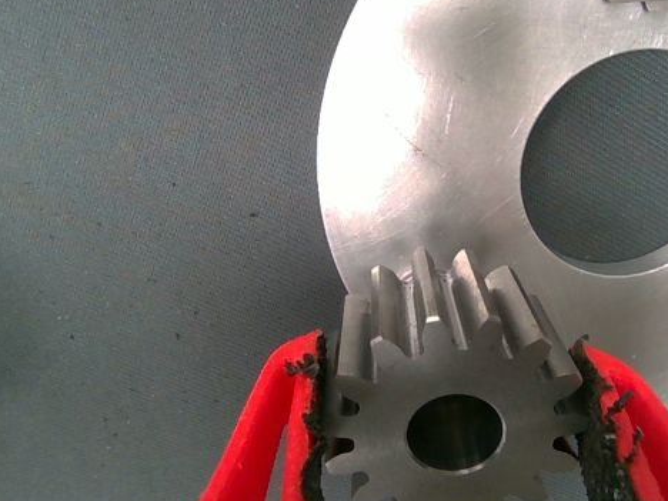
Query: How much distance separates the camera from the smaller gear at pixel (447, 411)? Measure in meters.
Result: approximately 0.09 meters
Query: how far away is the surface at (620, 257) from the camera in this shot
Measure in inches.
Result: approximately 5 inches
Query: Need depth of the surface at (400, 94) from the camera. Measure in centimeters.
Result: approximately 11 centimeters
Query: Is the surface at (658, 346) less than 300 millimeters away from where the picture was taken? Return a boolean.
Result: true
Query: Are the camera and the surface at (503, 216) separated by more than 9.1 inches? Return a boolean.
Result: false
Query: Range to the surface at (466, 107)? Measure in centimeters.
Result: approximately 11 centimeters
